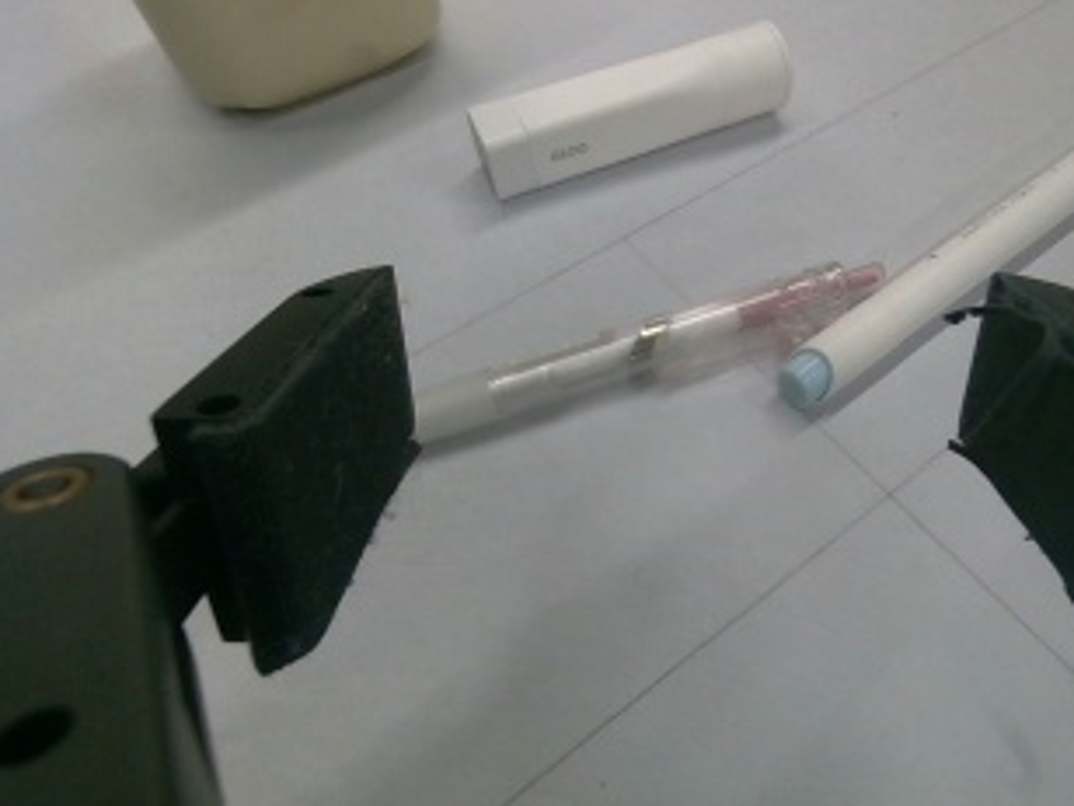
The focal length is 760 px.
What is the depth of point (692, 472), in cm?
15.7
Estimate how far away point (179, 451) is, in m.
0.070
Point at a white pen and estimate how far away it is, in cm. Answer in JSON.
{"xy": [978, 232], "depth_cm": 18.1}
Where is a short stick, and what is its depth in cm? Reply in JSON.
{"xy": [632, 109], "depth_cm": 19.9}
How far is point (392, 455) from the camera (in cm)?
10.1
